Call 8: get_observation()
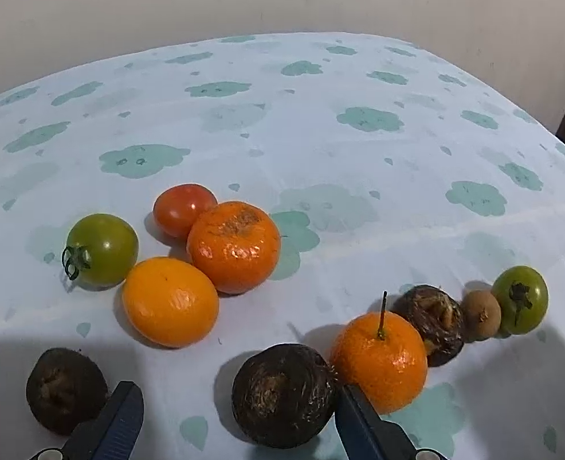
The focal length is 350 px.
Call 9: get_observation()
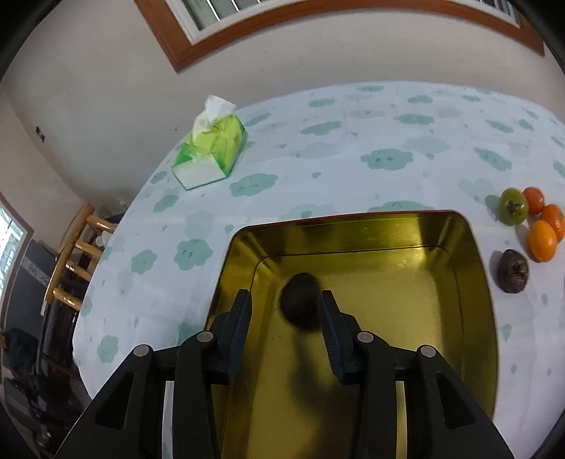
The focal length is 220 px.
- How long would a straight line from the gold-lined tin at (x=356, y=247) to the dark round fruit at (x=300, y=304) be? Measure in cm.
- About 6.6 cm, straight-line.
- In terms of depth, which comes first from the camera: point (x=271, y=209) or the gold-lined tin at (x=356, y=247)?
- The gold-lined tin at (x=356, y=247), I think.
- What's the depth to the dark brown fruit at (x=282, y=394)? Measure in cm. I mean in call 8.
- 10.7 cm, roughly.
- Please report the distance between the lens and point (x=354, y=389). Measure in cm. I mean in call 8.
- Around 10.4 cm.
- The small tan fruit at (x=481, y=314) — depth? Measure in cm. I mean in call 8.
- About 14.8 cm from the camera.
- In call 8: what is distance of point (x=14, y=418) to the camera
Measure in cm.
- Somewhere near 10.4 cm.
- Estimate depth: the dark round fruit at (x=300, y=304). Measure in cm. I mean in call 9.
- About 14.2 cm from the camera.
